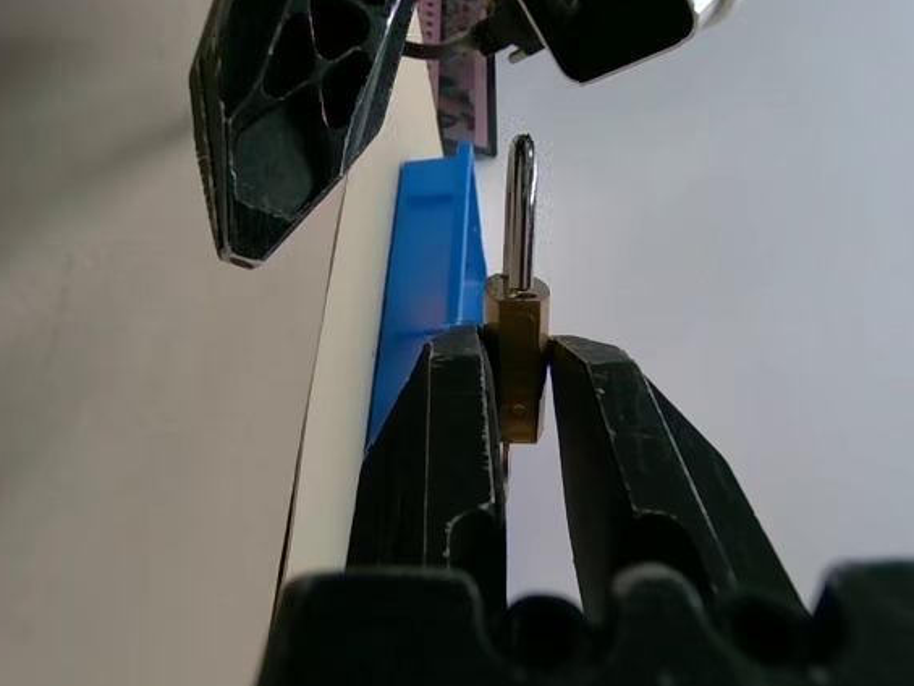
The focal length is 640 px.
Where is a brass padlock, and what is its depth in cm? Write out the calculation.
Position in the image: (520, 342)
Edge pixels: (517, 136), (517, 444)
Apparent size = 444 - 136 = 308 px
Real size ≈ 5.2 cm
Distance = focal length · real size / apparent size = 640 · 5.2 / 308 = 10.8 cm
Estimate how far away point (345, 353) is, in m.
0.387
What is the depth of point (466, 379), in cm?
7.8
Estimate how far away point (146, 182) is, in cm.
19.0
